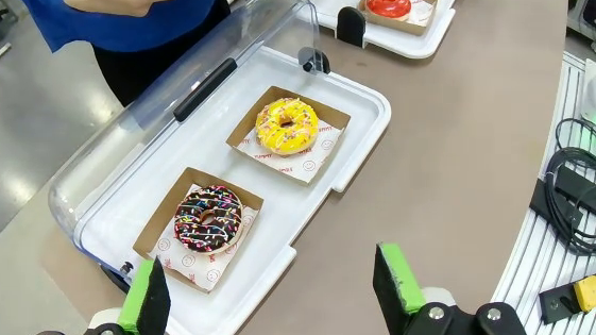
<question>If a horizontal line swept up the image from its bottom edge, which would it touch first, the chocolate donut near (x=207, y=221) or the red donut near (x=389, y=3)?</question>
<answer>The chocolate donut.</answer>
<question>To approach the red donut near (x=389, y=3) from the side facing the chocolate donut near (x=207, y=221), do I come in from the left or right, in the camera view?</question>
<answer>Left.</answer>
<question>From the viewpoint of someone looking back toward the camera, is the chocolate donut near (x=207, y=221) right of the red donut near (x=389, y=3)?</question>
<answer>Yes.</answer>
